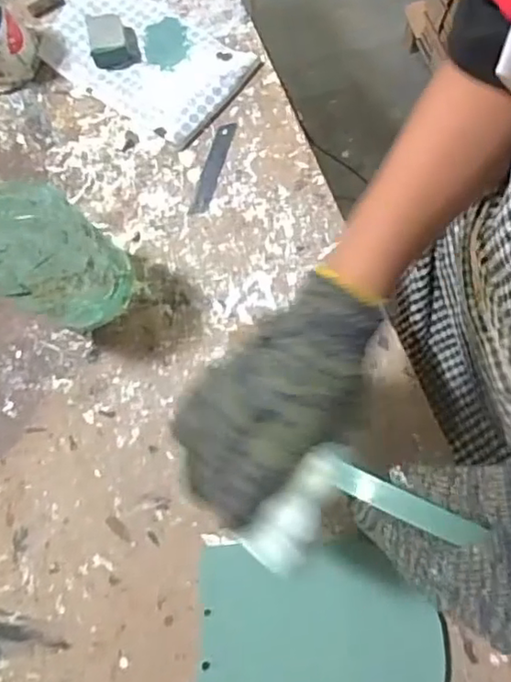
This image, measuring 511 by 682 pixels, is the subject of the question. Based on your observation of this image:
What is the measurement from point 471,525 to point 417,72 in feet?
5.101

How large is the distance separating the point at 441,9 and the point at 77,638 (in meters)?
1.330

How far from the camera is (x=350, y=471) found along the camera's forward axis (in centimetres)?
32.1

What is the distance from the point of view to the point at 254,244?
0.545 meters

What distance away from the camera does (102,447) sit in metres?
0.534

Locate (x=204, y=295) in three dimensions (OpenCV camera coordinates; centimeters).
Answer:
(-4.3, -4.6, 54.4)

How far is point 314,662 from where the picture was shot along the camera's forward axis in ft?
1.605

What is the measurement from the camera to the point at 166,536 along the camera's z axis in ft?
1.696

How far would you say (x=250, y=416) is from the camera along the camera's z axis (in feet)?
1.095

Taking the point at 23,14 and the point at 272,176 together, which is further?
the point at 23,14

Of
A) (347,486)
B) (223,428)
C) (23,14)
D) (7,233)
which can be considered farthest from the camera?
(23,14)

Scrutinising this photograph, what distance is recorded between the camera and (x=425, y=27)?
1.325 m

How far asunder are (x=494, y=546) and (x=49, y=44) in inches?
23.89

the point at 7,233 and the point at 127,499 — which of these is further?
the point at 127,499

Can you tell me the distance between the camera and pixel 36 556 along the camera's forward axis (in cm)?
52.8

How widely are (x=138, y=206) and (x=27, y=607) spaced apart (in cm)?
32.5

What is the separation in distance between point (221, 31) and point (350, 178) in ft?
2.858

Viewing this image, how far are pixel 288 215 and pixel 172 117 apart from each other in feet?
0.496

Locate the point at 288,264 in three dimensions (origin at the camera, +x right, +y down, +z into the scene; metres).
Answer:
(0.032, -0.072, 0.537)

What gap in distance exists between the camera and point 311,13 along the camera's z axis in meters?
1.596

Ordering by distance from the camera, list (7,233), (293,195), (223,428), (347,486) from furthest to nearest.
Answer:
(293,195) → (7,233) → (223,428) → (347,486)

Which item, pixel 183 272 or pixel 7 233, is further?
pixel 183 272

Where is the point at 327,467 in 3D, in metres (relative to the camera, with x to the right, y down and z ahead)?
(0.039, 0.061, 0.325)
